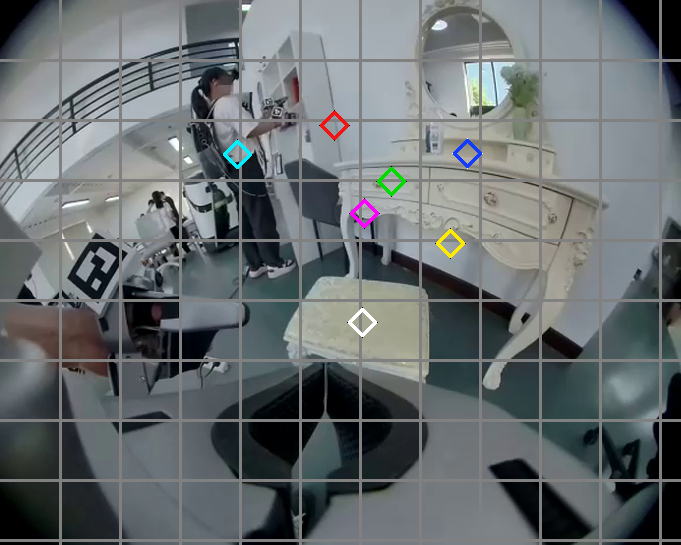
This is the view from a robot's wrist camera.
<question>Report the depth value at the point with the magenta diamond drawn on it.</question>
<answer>31.4 inches.</answer>
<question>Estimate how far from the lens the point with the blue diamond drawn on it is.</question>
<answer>22.5 inches.</answer>
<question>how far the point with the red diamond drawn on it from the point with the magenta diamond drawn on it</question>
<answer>38.3 inches.</answer>
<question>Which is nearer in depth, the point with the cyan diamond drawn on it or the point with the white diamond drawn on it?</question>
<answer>The point with the white diamond drawn on it.</answer>
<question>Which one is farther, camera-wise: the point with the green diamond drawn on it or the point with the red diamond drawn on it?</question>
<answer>The point with the red diamond drawn on it.</answer>
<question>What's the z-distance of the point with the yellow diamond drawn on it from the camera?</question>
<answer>37.2 inches.</answer>
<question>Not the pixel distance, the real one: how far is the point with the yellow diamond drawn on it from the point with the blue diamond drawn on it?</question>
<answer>20.0 inches.</answer>
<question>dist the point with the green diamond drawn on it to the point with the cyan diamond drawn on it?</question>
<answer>39.8 inches.</answer>
